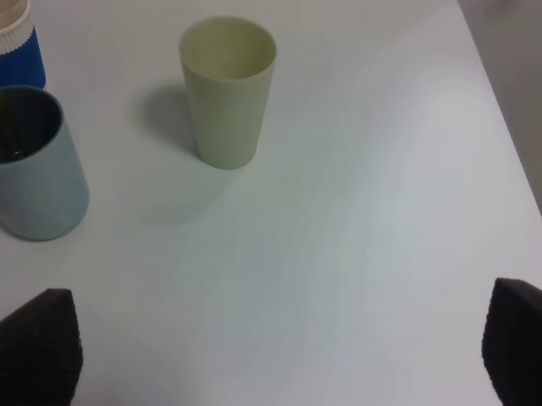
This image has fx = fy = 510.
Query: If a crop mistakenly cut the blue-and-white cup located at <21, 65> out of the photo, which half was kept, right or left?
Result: right
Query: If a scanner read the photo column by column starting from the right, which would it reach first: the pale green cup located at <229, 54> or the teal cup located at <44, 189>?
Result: the pale green cup
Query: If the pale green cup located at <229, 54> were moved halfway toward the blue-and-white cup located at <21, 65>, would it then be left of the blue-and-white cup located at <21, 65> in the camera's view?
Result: no
